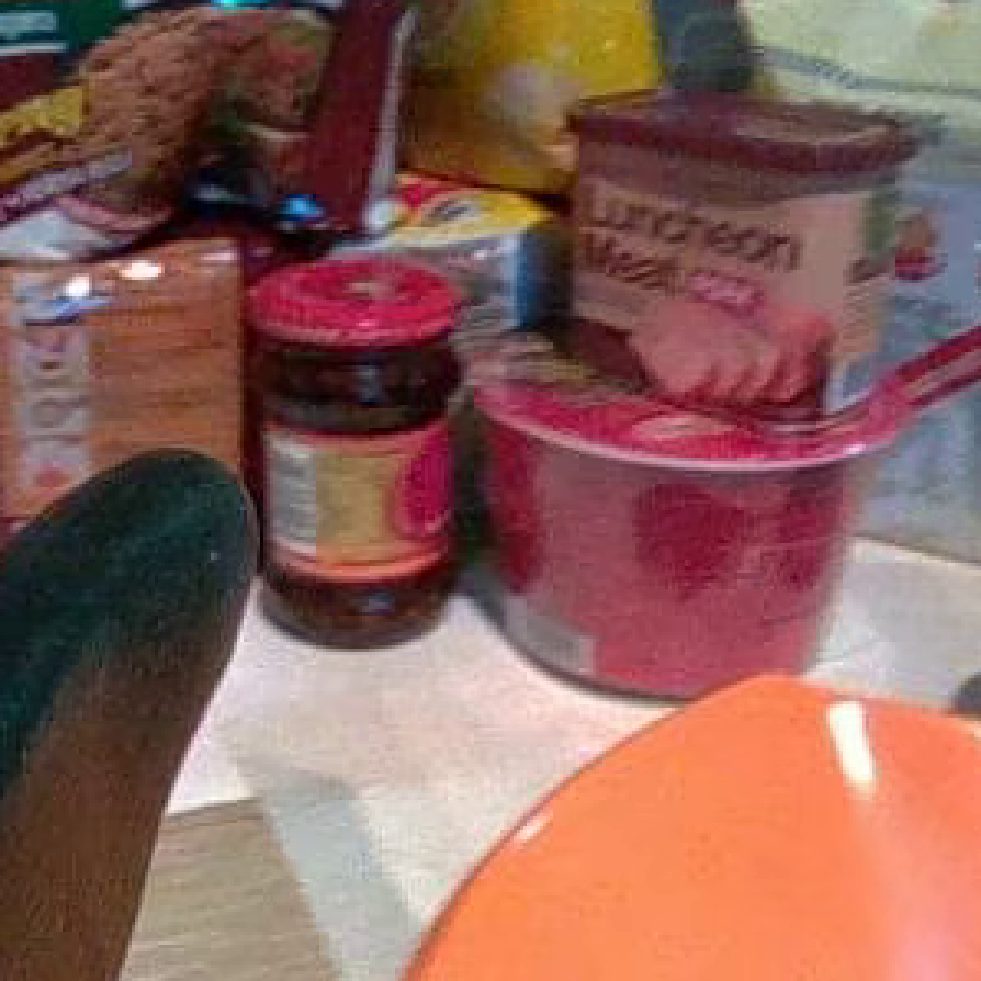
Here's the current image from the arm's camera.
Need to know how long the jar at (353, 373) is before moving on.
around 11.4 centimetres
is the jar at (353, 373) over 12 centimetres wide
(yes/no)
No
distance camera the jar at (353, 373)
The depth is 37.2 centimetres.
